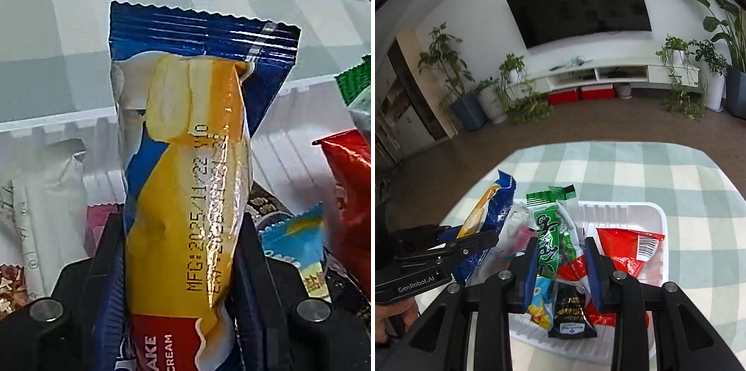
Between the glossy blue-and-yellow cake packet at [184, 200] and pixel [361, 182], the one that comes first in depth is the glossy blue-and-yellow cake packet at [184, 200].
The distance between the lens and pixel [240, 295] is 98 mm.
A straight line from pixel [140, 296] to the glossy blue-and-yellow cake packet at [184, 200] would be 25 mm long.
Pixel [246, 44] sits 128 mm from the camera.
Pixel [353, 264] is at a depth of 220 mm.
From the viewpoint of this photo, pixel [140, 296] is 101 mm away.
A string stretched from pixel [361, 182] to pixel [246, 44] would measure 117 mm.
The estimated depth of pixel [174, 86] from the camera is 118 mm.
